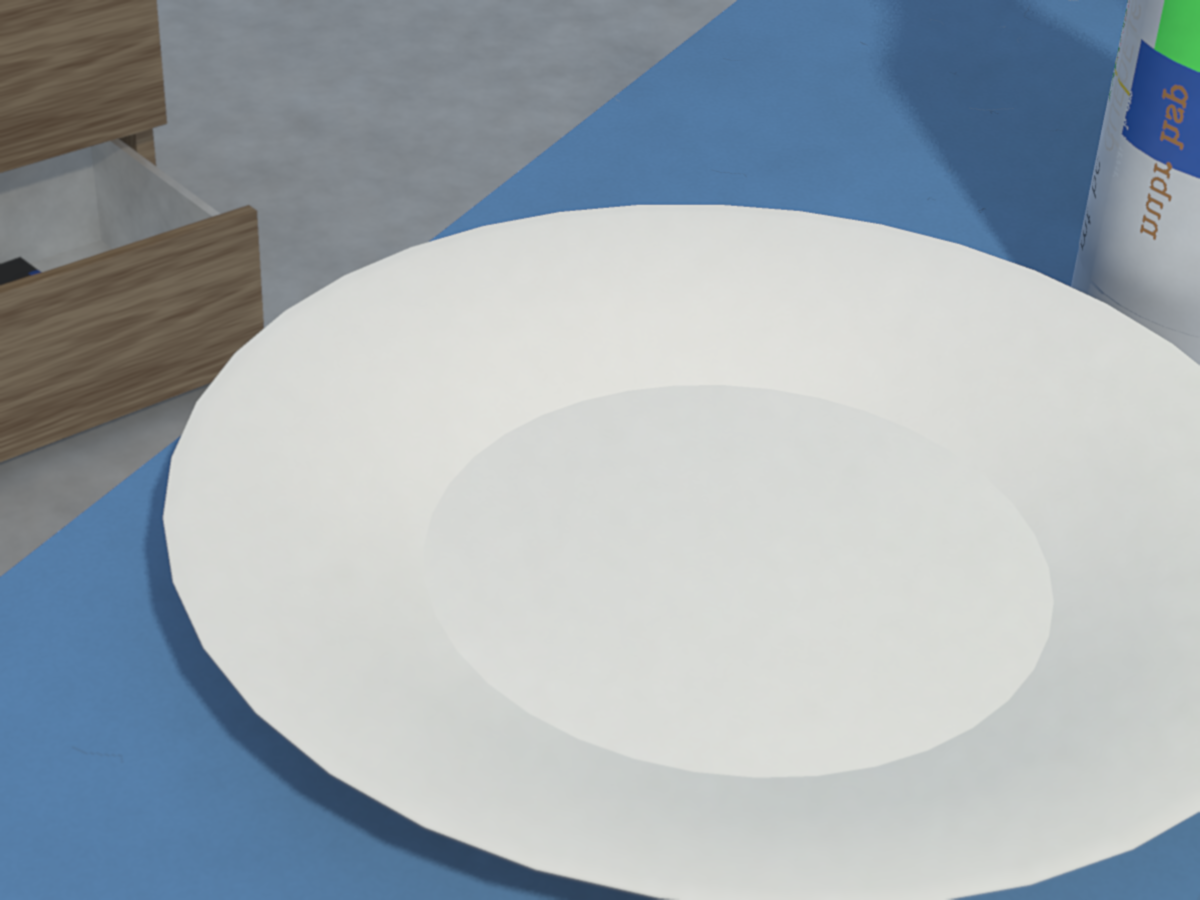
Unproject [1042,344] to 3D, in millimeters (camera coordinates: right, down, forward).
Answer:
(73, -17, 341)

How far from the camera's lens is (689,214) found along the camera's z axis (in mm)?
364

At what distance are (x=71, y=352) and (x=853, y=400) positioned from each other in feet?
4.52

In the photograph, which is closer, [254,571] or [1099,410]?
[254,571]

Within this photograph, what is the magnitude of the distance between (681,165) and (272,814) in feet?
0.64

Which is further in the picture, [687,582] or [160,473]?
[160,473]

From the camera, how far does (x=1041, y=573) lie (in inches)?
12.12

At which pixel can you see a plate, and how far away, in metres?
(714, 553), 0.308 metres

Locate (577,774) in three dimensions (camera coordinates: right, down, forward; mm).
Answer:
(-3, 41, 261)

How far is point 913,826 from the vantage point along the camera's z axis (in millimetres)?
251

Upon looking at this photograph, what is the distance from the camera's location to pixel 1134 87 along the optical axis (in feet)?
1.10

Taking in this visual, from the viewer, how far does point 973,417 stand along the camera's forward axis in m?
0.34

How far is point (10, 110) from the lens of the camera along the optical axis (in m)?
1.66

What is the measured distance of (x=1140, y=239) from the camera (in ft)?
1.13

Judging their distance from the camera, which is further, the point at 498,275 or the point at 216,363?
the point at 216,363

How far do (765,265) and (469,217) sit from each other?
0.223 ft

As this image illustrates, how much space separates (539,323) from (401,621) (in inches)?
2.99

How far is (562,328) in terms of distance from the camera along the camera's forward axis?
1.138 feet
